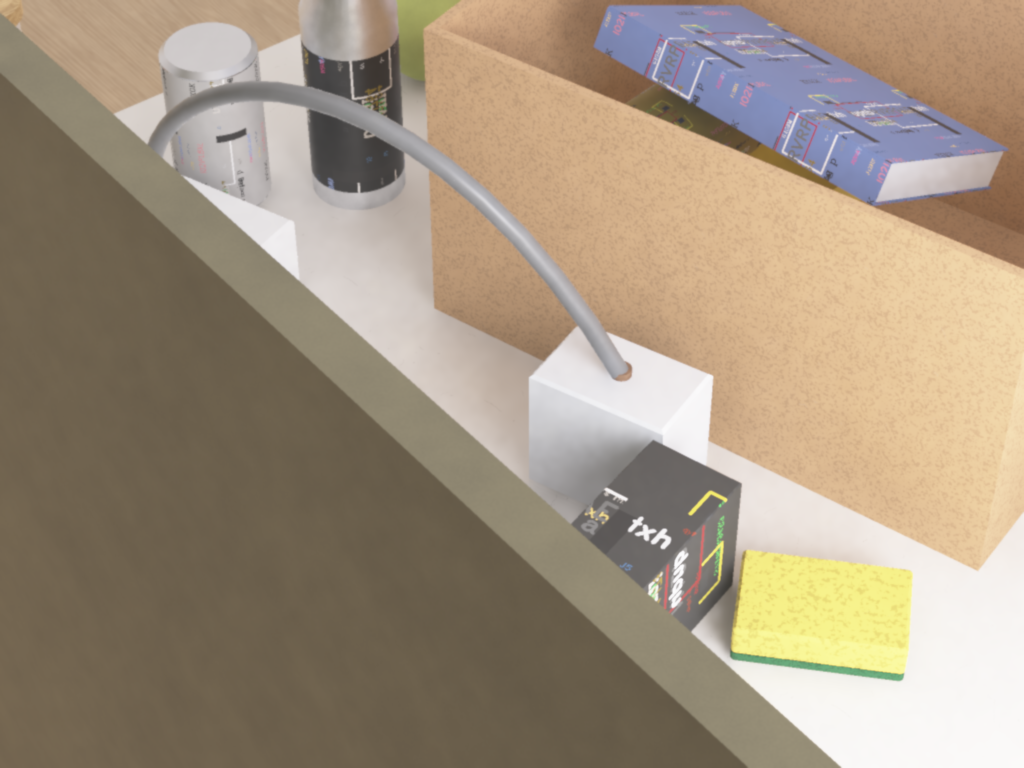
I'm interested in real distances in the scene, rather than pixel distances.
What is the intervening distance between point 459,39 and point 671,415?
256 millimetres

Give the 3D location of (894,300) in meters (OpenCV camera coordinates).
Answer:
(0.209, -0.046, 1.203)

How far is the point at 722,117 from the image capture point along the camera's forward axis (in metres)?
1.314

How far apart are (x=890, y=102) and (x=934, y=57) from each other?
0.116m

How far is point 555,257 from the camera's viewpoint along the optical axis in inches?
53.33

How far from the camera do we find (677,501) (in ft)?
3.968

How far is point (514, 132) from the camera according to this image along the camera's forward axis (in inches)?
51.66

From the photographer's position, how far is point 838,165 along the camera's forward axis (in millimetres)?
1269

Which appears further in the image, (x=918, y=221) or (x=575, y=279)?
(x=918, y=221)

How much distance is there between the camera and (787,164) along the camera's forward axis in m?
1.537

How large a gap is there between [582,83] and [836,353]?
1.078 feet

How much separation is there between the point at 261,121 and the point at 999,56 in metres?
0.493

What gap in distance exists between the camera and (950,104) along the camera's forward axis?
1481mm

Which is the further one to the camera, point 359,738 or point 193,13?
point 193,13

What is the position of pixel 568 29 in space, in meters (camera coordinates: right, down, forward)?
(0.037, -0.232, 1.441)

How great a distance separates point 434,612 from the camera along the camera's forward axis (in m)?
0.730

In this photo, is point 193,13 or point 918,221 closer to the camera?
point 918,221
